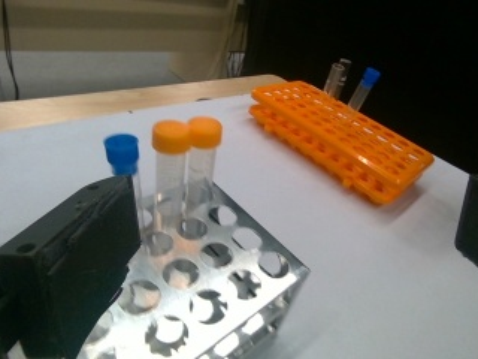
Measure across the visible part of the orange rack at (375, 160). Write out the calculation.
True size ≈ 23.8 cm
Edges: (253, 93), (411, 183)
Apparent size = √((411 − 253)² + (183 − 93)²) = 182 px
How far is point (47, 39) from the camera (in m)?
1.294
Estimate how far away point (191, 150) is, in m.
0.191
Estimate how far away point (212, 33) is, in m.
1.753
